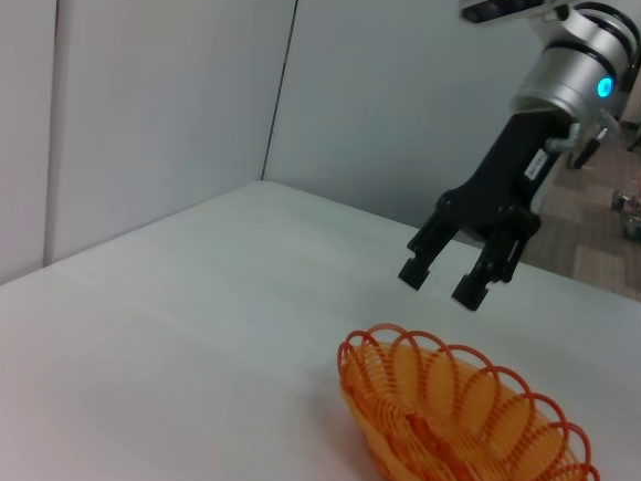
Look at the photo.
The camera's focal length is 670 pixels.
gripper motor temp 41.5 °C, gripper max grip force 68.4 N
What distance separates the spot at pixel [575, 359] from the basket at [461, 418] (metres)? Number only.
0.21
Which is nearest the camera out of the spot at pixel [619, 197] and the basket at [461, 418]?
basket at [461, 418]
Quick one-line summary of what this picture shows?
A robot arm's open black gripper is held above an orange woven basket on a white table.
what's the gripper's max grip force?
68.4 N
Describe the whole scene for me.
An orange woven basket with a looped rim sits on a white tabletop, partly cut off at the bottom of the frame. A robot arm with a black two-finger gripper and a glowing blue light reaches in from the upper right. Pale panels stand behind the table, and a brownish floor shows at the right.
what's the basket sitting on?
a white tabletop
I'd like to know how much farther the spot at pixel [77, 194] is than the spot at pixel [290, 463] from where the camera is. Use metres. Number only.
0.16
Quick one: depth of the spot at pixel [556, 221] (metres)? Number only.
2.73
